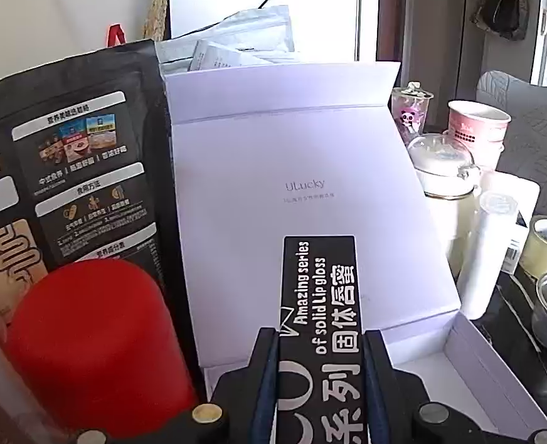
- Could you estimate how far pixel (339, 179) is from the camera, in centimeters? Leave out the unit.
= 34.0
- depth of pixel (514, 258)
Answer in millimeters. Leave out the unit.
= 412
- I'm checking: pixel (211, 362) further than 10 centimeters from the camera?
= Yep.
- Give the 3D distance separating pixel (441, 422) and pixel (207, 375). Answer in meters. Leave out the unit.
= 0.222
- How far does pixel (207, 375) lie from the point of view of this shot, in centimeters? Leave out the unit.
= 26.2
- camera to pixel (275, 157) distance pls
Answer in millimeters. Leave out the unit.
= 345
